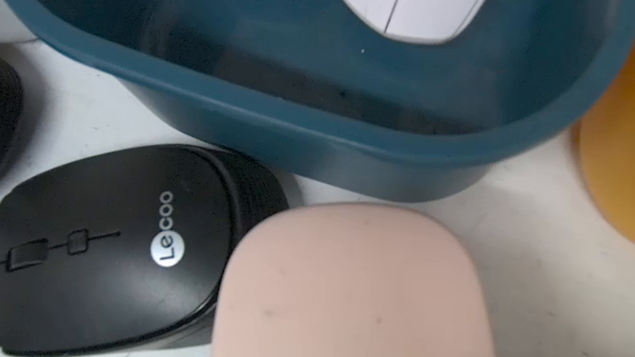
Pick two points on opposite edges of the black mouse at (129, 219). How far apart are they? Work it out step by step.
True span: about 5.6 cm
Endpoints: (123, 150), (140, 345)
Span in the image = sqrt((140 - 123)^2 + (345 - 150)^2) = 196 px
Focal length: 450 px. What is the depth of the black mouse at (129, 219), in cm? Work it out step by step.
Depth = focal length * true span / span in the image = 450 * 5.6 / 196 = 12.9 cm
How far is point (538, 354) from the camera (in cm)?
14.8
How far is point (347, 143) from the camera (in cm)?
9.5
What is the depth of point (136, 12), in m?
0.161
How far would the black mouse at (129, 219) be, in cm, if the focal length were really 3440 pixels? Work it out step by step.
Depth = focal length * true span / span in the image = 3440 * 5.6 / 196 = 98.3 cm
